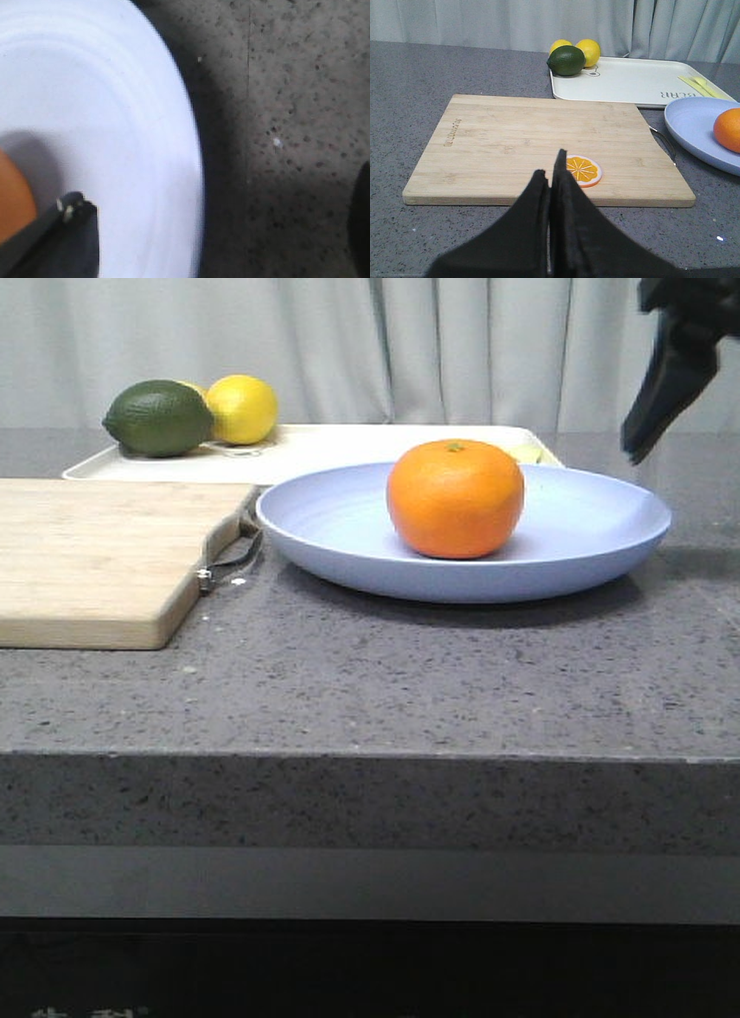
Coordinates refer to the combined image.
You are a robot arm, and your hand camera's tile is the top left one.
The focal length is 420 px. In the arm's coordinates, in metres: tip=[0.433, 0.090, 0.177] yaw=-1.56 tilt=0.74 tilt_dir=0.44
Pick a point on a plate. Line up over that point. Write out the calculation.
Plate: pixel (112, 120)
Where the gripper would land: (273, 223)
Error right in the picture ≈ -0.070 m
Error up in the picture ≈ 0.047 m
Picture right, in the arm's axes = (cos(yaw), sin(yaw)) = (cos(-1.56), sin(-1.56)) = (0.011, -1.000)
Picture up, in the arm's axes = (-sin(yaw), cos(yaw)) = (1.000, 0.011)
Move = error right * picture right + error up * picture up = -0.070 * (0.011, -1.000) + 0.047 * (1.000, 0.011) = (0.046, 0.071) m
Goal = tip + move = (0.433, 0.090) + (0.046, 0.071) = (0.479, 0.161) m
Distance to move = sqrt(0.046^2 + 0.071^2) = 0.085 m
Lined up already (within 0.02 m)? 0.085 >= 0.02, so no
